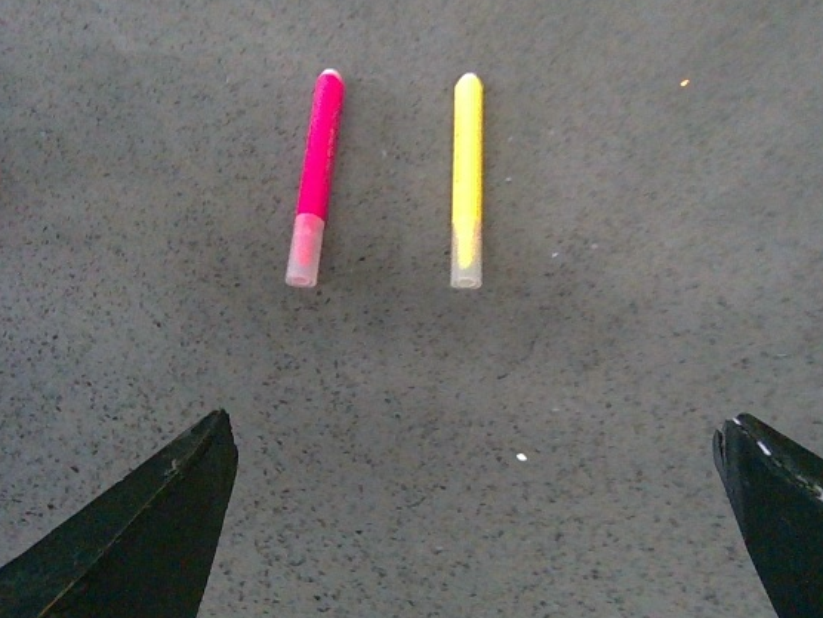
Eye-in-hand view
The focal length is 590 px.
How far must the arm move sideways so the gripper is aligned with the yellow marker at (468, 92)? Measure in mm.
right: 20 mm
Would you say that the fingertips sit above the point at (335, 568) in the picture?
yes
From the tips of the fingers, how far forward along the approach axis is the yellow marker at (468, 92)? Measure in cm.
27.6 cm
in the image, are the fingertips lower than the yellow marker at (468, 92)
yes
